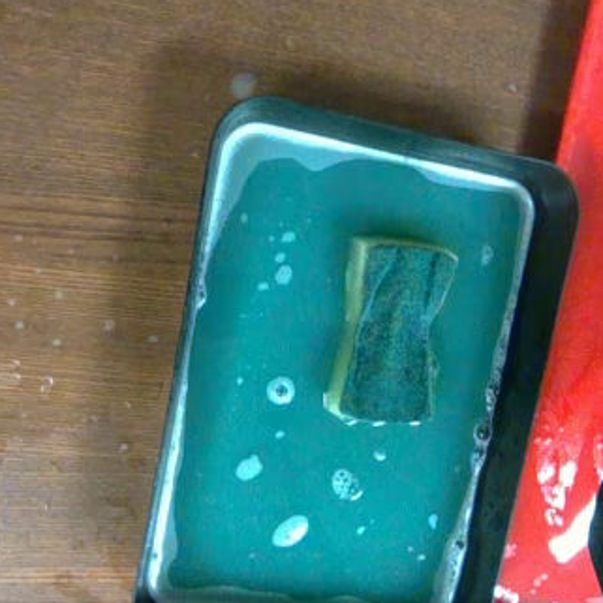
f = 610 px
From the image, the width of the yellow-green sponge is estimated at 0.046 meters.
The maximum extent of the yellow-green sponge is roughly 0.094 meters.
The estimated depth of the yellow-green sponge from the camera is 0.316 meters.
Between the yellow-green sponge at pixel (397,329) and the dark teal basin at pixel (540,333), the distance is 0.081 meters.
